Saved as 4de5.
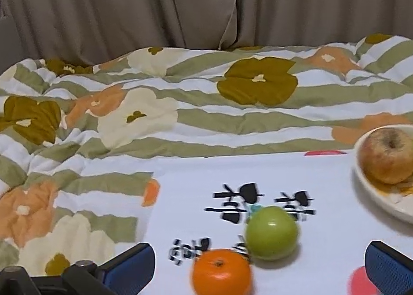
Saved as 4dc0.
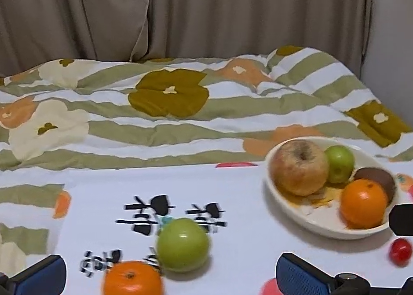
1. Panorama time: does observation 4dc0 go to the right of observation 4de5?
yes
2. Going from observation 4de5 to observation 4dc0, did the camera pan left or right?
right
